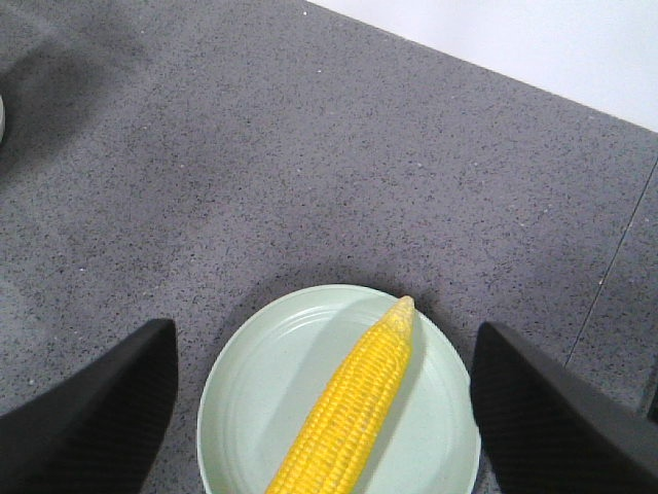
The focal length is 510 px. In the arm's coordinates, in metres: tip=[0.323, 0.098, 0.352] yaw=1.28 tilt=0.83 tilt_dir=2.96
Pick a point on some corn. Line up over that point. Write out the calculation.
Corn: pixel (325, 460)
Spot straight below the gripper: (364, 437)
Offset right in the image ≈ -0.025 m
Offset up in the image ≈ -0.014 m
Image right, in the arm's axes = (cos(yaw), sin(yaw)) = (cos(1.28), sin(1.28)) = (0.287, 0.958)
Image up, in the arm's axes = (-sin(yaw), cos(yaw)) = (-0.958, 0.287)
Move = offset right × image right + offset up × image up = -0.025 × (0.287, 0.958) + (-0.014) × (-0.958, 0.287) = (0.006, -0.028) m
New position = tip + move = (0.323, 0.098) + (0.006, -0.028) = (0.329, 0.070) m
Length of the move = √(0.006² + (-0.028)²) = 0.029 m
Lined up before the move (within 0.02 m)? 0.029 ≥ 0.02, so no
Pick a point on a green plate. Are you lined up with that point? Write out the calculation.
Green plate: pixel (270, 373)
Spot straight below the gripper: (364, 437)
Offset right in the image ≈ -0.072 m
Offset up in the image ≈ 0.047 m
Image right, in the arm's axes = (cos(yaw), sin(yaw)) = (cos(1.28), sin(1.28)) = (0.287, 0.958)
Image up, in the arm's axes = (-sin(yaw), cos(yaw)) = (-0.958, 0.287)
Move = offset right × image right + offset up × image up = -0.072 × (0.287, 0.958) + 0.047 × (-0.958, 0.287) = (-0.066, -0.055) m
New position = tip + move = (0.323, 0.098) + (-0.066, -0.055) = (0.257, 0.043) m
Length of the move = √((-0.066)² + (-0.055)²) = 0.086 m
Lined up (within 0.02 m)? 0.086 ≥ 0.02, so no
